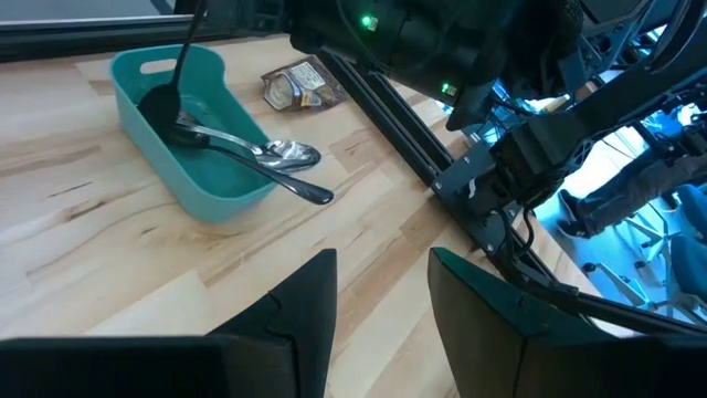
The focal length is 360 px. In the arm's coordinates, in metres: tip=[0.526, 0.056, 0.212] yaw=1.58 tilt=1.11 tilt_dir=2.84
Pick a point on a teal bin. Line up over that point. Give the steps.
Teal bin: pixel (189, 132)
Spot straight below the gripper: (215, 390)
Error right in the image: about -0.078 m
Error up in the image: about 0.192 m
Image right, in the arm's axes = (cos(yaw), sin(yaw)) = (cos(1.58), sin(1.58)) = (-0.009, 1.000)
Image up, in the arm's axes = (-sin(yaw), cos(yaw)) = (-1.000, -0.009)
Move = error right * image right + error up * image up = -0.078 * (-0.009, 1.000) + 0.192 * (-1.000, -0.009) = (-0.191, -0.080) m
Target = tip + move = (0.526, 0.056) + (-0.191, -0.080) = (0.335, -0.024) m
Length of the move = sqrt((-0.191)^2 + (-0.080)^2) = 0.207 m
Lined up before the move (within 0.02 m)? 0.207 >= 0.02, so no
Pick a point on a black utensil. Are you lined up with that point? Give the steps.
Black utensil: pixel (166, 105)
Spot straight below the gripper: (215, 390)
Error right in the image: about -0.103 m
Error up in the image: about 0.208 m
Image right, in the arm's axes = (cos(yaw), sin(yaw)) = (cos(1.58), sin(1.58)) = (-0.009, 1.000)
Image up, in the arm's axes = (-sin(yaw), cos(yaw)) = (-1.000, -0.009)
Move = error right * image right + error up * image up = -0.103 * (-0.009, 1.000) + 0.208 * (-1.000, -0.009) = (-0.207, -0.105) m
Target = tip + move = (0.526, 0.056) + (-0.207, -0.105) = (0.319, -0.049) m
Length of the move = sqrt((-0.207)^2 + (-0.105)^2) = 0.232 m
Lined up (within 0.02 m)? 0.232 >= 0.02, so no
